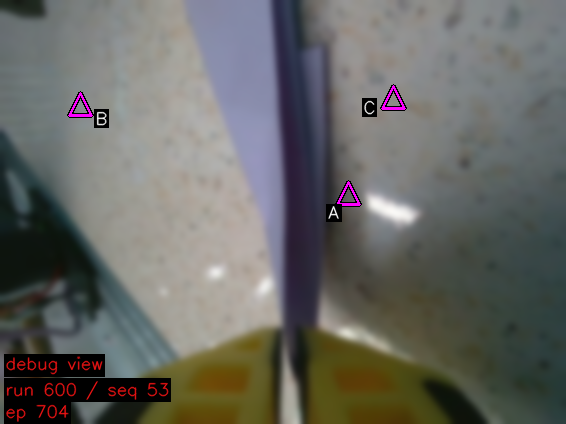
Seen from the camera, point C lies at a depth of 0.077 metres.
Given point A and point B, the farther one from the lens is point B.
